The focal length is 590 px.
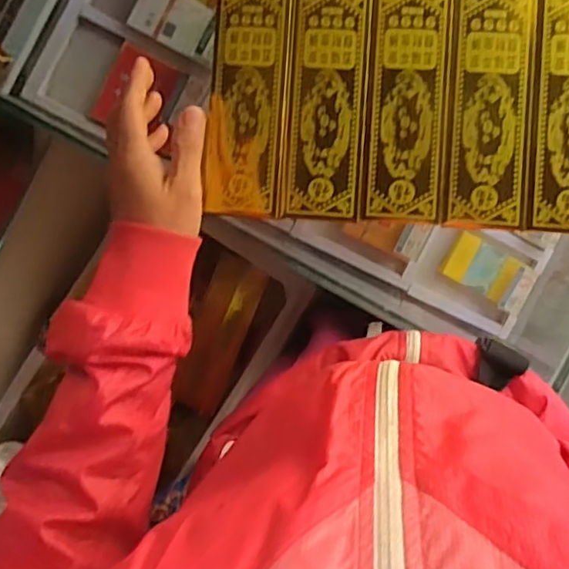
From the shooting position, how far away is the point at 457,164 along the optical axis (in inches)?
17.86

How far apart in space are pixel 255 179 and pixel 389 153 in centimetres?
11.3

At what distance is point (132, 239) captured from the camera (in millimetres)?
404

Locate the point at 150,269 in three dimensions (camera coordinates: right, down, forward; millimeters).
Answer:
(-86, -14, 406)

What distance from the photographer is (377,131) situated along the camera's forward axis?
0.463 m

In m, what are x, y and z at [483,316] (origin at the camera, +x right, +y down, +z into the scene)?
(0.235, 0.033, 0.682)

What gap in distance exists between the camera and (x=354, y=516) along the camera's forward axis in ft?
0.814

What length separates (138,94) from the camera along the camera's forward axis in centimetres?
41.4

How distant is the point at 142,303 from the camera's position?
1.322ft

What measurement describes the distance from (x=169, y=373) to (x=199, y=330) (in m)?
0.519

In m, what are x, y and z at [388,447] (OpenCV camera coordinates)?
(0.050, 0.073, 0.284)

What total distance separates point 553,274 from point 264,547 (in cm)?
54.3

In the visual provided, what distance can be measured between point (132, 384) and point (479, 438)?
21.4 centimetres

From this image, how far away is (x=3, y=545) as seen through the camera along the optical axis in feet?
1.220

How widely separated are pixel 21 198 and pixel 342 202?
0.565 meters

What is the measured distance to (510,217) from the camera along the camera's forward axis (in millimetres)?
449

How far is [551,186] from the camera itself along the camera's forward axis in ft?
1.443

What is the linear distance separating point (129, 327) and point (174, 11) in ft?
1.105
